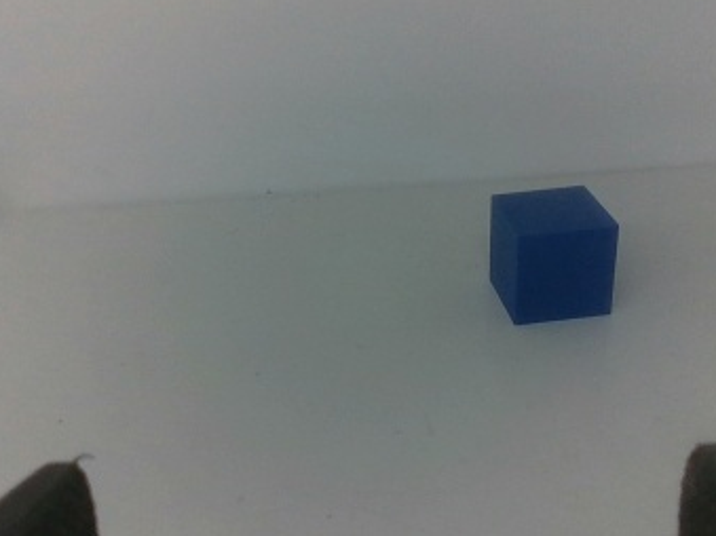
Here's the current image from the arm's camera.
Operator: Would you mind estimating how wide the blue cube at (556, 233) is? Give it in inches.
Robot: 2.5in
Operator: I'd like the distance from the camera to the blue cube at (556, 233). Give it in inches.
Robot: 17.7in
